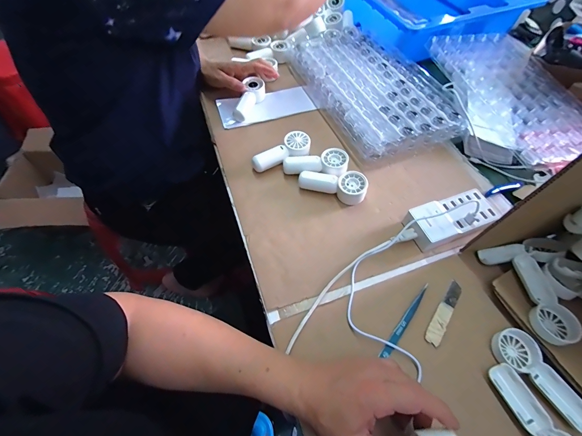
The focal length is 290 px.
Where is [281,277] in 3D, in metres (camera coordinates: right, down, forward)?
(-0.014, 0.085, 0.411)

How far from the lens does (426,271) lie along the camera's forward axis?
16.45 inches

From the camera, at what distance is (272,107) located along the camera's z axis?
60.1 cm

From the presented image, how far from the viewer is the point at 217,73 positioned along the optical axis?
573 millimetres

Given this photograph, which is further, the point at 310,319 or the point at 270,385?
the point at 310,319

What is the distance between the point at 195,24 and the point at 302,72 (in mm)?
258

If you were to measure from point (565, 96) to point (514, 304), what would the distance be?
525 mm

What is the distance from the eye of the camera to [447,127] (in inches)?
20.39

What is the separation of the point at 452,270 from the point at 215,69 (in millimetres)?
564

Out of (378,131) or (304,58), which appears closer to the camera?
(378,131)

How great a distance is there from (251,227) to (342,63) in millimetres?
432

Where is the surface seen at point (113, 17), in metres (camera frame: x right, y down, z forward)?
(-0.261, -0.295, 0.424)

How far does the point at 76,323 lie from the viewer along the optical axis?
0.252 metres

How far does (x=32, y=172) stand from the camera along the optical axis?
1.159 meters

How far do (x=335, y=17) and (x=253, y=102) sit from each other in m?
0.366

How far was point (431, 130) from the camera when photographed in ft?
1.686

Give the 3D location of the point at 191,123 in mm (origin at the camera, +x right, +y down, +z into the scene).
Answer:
(-209, -199, 605)

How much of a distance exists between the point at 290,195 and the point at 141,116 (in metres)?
0.328

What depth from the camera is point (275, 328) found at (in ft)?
1.220

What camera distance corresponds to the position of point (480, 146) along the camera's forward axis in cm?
52.6

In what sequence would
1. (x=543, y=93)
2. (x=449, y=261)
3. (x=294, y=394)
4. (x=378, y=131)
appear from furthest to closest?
(x=543, y=93), (x=378, y=131), (x=449, y=261), (x=294, y=394)

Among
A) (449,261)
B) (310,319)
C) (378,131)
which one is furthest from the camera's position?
(378,131)
